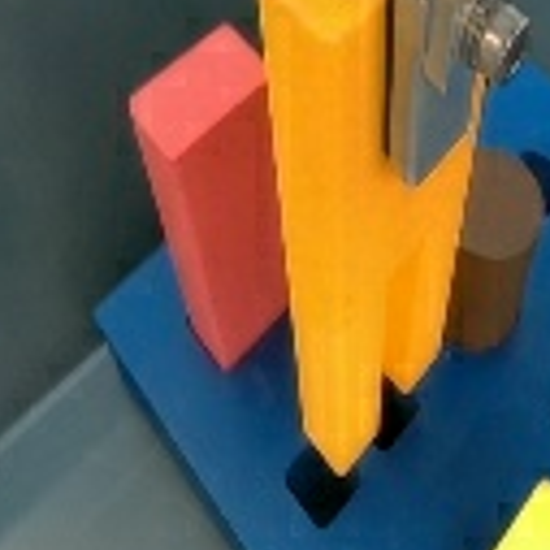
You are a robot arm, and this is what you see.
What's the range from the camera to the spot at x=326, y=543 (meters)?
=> 0.251
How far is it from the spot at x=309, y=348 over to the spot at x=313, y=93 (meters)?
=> 0.079
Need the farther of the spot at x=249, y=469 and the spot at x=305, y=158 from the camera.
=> spot at x=249, y=469
